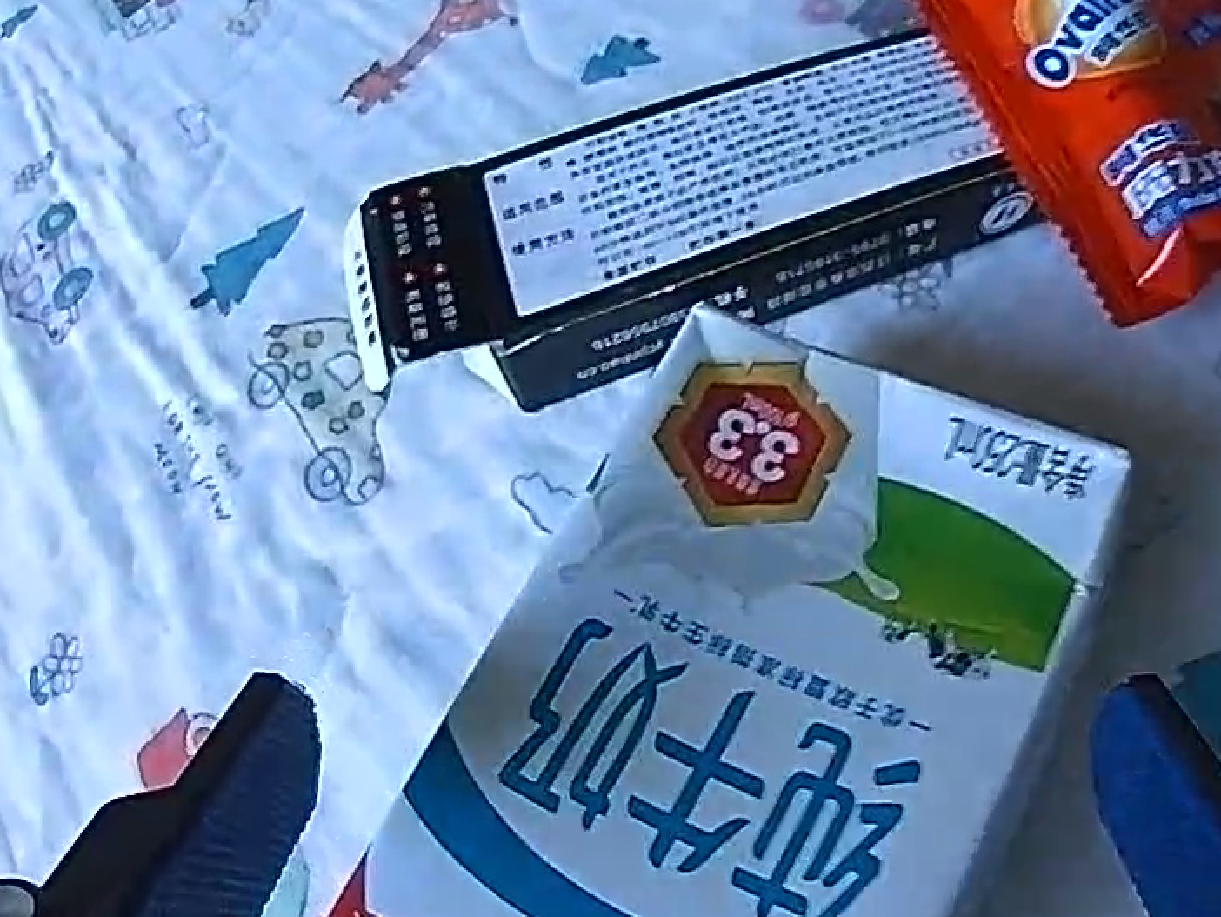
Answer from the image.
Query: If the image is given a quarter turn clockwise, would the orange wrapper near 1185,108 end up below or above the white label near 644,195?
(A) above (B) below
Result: (B) below
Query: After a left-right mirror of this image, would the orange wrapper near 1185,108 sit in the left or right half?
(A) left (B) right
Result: (A) left
